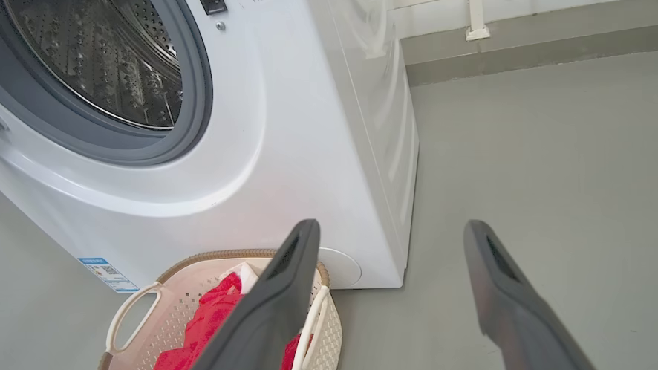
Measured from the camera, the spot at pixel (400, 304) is 58.6 centimetres away.
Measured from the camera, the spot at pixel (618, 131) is 72.8 centimetres away.
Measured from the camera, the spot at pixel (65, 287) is 93.5 centimetres away.
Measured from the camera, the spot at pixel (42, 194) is 61.9 centimetres away.
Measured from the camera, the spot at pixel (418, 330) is 53.9 centimetres away.
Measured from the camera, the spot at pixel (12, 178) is 61.2 centimetres away.
